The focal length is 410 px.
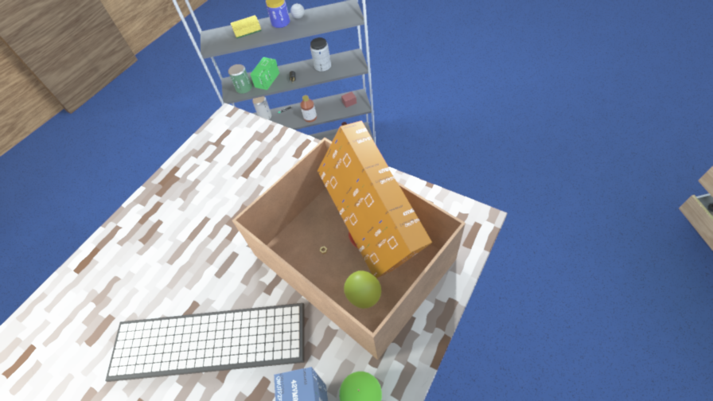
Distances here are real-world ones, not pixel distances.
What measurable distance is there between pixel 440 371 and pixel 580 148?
138.3 cm

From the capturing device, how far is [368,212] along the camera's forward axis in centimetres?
85.6

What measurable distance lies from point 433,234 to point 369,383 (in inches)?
14.23

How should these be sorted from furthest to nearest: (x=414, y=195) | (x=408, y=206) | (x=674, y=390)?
(x=674, y=390)
(x=414, y=195)
(x=408, y=206)

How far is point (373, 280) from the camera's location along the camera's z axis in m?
0.871

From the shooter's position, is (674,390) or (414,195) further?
(674,390)

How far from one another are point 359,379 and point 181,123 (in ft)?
7.296

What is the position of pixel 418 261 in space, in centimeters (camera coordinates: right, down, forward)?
(14.8, 14.6, 99.5)

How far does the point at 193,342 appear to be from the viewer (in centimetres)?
92.0

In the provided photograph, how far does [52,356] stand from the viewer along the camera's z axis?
94.9 centimetres

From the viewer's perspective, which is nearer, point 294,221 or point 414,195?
point 414,195

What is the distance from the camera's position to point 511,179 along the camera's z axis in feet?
6.912

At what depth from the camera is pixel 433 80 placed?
2566 millimetres

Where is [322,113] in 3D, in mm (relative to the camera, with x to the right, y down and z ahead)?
(-173, -446, 2123)

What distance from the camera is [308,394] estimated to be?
697 mm

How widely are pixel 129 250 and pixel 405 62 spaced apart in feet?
6.911

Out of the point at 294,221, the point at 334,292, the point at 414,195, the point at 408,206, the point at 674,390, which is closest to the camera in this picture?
the point at 408,206

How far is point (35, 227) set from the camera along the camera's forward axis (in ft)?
7.245

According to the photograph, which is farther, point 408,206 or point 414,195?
point 414,195

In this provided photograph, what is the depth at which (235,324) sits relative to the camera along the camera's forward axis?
0.934m

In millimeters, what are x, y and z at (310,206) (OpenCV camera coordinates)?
(-123, 16, 1112)

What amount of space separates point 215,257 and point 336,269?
315mm

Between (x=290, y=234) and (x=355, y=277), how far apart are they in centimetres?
26.8
